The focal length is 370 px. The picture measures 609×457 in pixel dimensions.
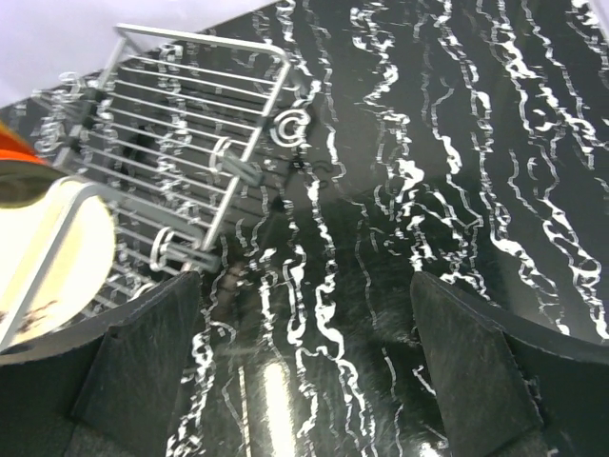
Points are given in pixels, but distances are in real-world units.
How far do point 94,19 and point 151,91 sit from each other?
12.9 cm

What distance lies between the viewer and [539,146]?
43.0 centimetres

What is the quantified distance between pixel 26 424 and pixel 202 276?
0.456 metres

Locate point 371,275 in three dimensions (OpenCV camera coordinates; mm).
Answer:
(75, 51, 444)

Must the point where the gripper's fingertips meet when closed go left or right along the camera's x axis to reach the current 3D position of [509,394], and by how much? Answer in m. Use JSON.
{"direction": "right", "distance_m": 0.044}

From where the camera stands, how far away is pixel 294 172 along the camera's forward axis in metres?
0.509

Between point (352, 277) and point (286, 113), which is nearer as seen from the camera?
point (352, 277)

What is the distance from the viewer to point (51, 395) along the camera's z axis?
0.064 metres

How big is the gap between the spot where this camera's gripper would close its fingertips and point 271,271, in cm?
33.5

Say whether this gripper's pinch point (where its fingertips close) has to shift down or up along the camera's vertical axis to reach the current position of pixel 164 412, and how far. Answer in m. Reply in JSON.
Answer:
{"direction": "down", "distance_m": 0.036}

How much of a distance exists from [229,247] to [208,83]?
0.902ft

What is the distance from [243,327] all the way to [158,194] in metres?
0.246

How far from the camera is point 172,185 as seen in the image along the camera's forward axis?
0.559 meters

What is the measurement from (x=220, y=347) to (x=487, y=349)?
43.1 cm

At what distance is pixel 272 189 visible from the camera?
1.677 ft

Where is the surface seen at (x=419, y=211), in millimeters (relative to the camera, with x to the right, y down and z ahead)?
(133, -25, 449)

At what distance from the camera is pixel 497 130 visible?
44.9 centimetres

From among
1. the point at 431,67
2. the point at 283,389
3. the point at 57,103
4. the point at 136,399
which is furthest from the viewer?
the point at 57,103

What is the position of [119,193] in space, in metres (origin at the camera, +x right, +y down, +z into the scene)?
(-0.158, -0.032, 0.309)

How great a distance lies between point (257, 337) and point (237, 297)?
58 millimetres

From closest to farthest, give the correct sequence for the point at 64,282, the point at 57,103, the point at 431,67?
the point at 64,282 → the point at 431,67 → the point at 57,103

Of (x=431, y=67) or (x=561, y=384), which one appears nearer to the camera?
(x=561, y=384)

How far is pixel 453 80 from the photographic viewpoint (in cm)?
48.1

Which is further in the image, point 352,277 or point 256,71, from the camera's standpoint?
point 256,71

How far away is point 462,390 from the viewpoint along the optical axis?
101mm

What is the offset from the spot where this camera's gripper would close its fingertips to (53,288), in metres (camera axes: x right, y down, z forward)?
(-0.222, 0.029, 0.175)

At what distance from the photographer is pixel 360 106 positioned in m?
0.509
